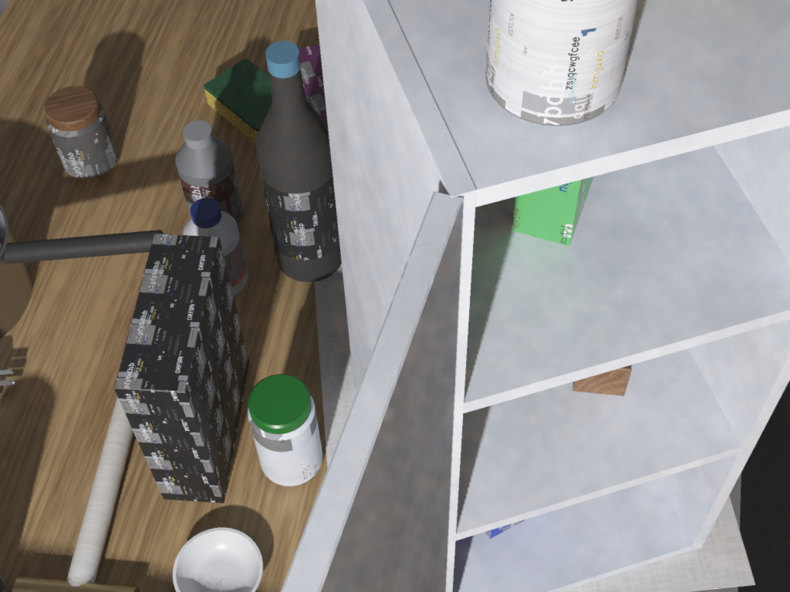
The jar at (80, 132) is at a depth of 1.259m.
Relative to the point at (780, 388), the bottle at (297, 173) is further back by 0.281m.
The photo places the sponge at (241, 96) at a depth of 1.351m.
The distance from the camera to the box at (185, 368) is 0.921m.
From the look of it, the point at (576, 528) is 1.047m from the camera.
The camera is separated from the point at (256, 378) by 1.163m.
The distance between the lens and the point at (422, 15) is 0.580m.
Weighing the point at (249, 414) against the point at (334, 308) for camera distance, the nearer is the point at (249, 414).
